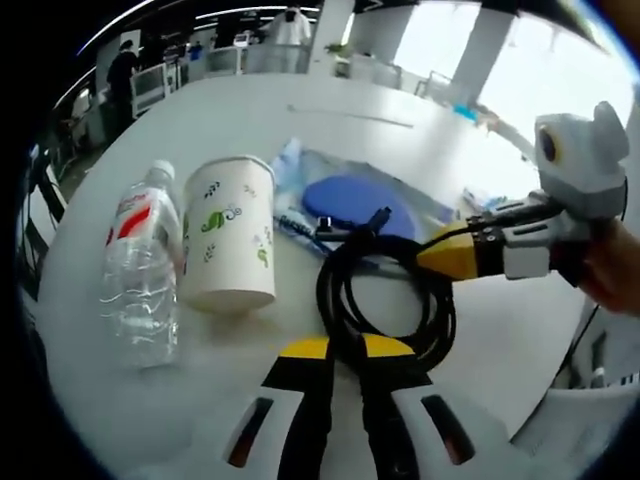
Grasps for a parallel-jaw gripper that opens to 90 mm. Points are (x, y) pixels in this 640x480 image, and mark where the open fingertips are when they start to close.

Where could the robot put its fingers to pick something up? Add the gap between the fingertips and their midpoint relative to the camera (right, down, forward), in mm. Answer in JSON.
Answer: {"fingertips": [[171, 245], [291, 233]], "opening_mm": 81, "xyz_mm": [-68, -5, 115]}

